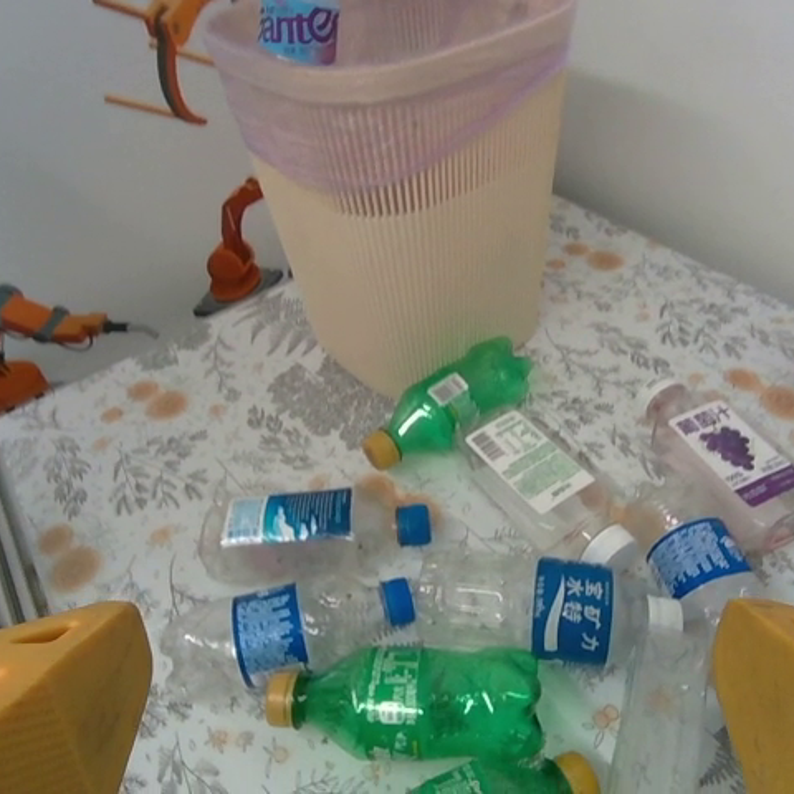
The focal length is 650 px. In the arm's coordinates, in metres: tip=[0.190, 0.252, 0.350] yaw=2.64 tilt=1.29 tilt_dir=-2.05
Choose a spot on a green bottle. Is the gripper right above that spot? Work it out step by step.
Green bottle: pixel (386, 702)
Going straight down, the gripper lands: below the image
Error right in the image ~ -0.047 m
Error up in the image ~ 0.103 m
Image right, in the arm's axes = (cos(yaw), sin(yaw)) = (cos(2.64), sin(2.64)) = (-0.877, 0.481)
Image up, in the arm's axes = (-sin(yaw), cos(yaw)) = (-0.481, -0.877)
Move = error right * image right + error up * image up = -0.047 * (-0.877, 0.481) + 0.103 * (-0.481, -0.877) = (-0.008, -0.113) m
Goal = tip + move = (0.190, 0.252) + (-0.008, -0.113) = (0.182, 0.139) m
Length of the move = sqrt((-0.008)**2 + (-0.113)**2) = 0.113 m
Lined up (within 0.02 m)? 0.113 >= 0.02, so no
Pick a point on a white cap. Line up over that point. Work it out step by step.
White cap: pixel (614, 538)
Going straight down, the gripper lands: below the image
Error right in the image ~ 0.102 m
Error up in the image ~ 0.212 m
Image right, in the arm's axes = (cos(yaw), sin(yaw)) = (cos(2.64), sin(2.64)) = (-0.877, 0.481)
Image up, in the arm's axes = (-sin(yaw), cos(yaw)) = (-0.481, -0.877)
Move = error right * image right + error up * image up = 0.102 * (-0.877, 0.481) + 0.212 * (-0.481, -0.877) = (-0.191, -0.137) m
Goal = tip + move = (0.190, 0.252) + (-0.191, -0.137) = (-0.001, 0.115) m
Length of the move = sqrt((-0.191)**2 + (-0.137)**2) = 0.235 m
Already lined up (within 0.02 m)? 0.235 >= 0.02, so no
